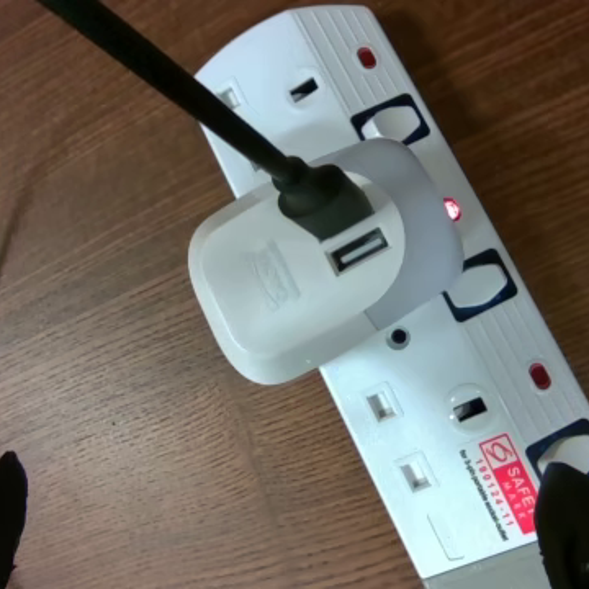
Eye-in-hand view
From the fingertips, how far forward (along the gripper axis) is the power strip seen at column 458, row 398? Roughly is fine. That'd be 2in.
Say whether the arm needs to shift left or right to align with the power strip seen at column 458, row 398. From what I can see, right.
